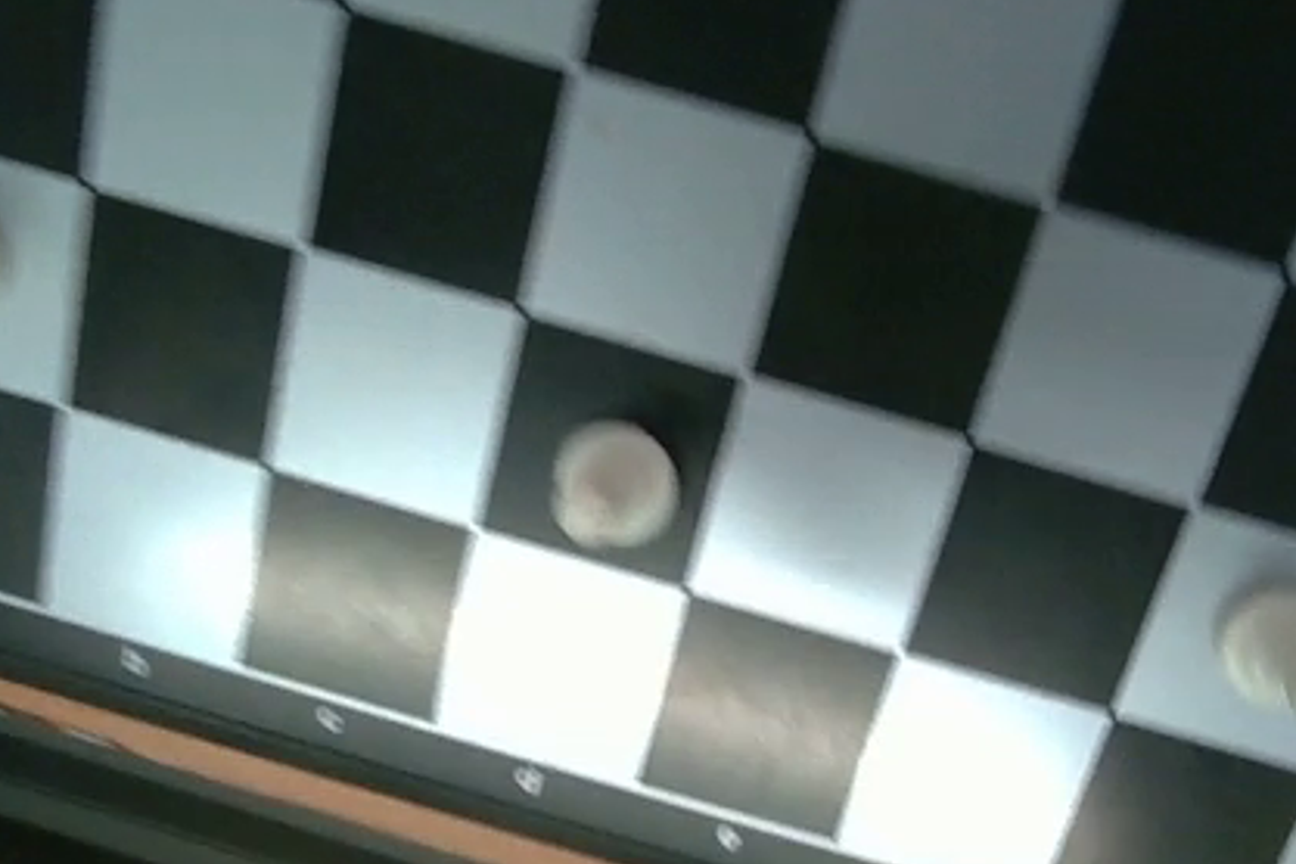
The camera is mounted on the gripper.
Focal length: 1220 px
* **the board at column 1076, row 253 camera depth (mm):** 156
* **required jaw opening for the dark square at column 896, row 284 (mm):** 29
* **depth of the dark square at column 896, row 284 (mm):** 159
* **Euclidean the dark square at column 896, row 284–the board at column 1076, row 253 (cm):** 2.3
